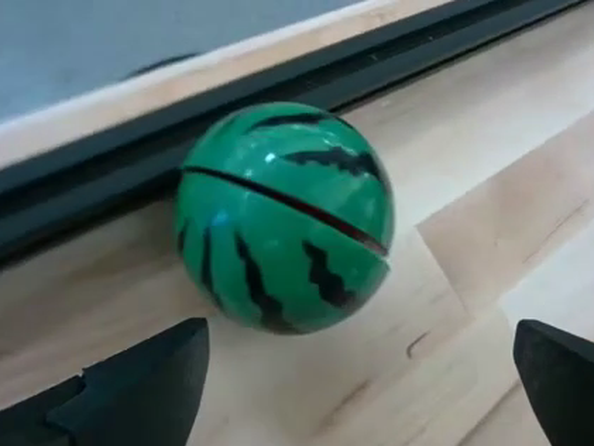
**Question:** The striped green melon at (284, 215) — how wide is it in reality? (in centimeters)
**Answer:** 5.8

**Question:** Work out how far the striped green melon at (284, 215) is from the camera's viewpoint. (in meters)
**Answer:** 0.105

